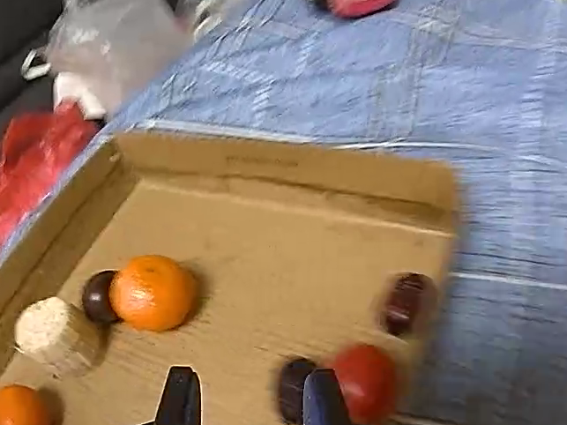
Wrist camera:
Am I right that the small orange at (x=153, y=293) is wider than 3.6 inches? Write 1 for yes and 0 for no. 0
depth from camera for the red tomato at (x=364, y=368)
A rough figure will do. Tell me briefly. 7 inches or so.
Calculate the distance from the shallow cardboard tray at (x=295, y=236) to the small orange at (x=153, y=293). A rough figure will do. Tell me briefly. Roughly 3 inches in a straight line.
